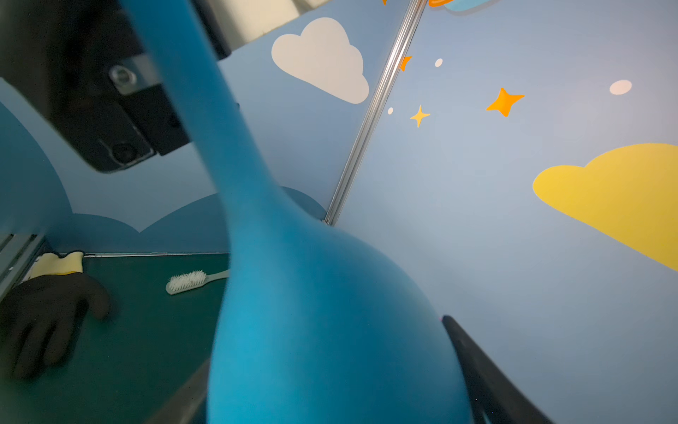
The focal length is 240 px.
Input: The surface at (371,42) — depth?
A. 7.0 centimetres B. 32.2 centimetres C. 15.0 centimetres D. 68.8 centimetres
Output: D
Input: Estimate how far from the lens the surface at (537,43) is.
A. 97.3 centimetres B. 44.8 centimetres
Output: B
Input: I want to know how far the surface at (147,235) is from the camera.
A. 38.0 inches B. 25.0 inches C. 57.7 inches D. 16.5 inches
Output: B
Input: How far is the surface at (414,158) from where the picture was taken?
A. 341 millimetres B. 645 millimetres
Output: B
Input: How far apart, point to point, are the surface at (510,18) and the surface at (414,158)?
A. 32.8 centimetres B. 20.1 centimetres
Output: A
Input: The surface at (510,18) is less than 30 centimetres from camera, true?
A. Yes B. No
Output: B
